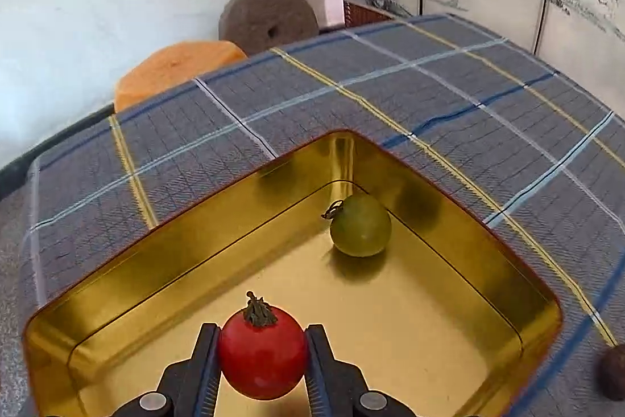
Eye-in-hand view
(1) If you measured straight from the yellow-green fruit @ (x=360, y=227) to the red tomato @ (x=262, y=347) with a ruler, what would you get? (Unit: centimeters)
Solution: My estimate is 11.1 centimeters.
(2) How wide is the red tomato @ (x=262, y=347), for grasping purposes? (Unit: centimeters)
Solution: I'd estimate 2.9 centimeters.
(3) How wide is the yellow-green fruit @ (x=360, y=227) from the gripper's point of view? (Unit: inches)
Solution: It's about 1.4 inches across.
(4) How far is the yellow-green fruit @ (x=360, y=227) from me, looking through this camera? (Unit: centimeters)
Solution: Roughly 18.8 centimeters.
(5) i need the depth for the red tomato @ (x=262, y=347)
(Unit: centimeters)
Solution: Maybe 10.1 centimeters.
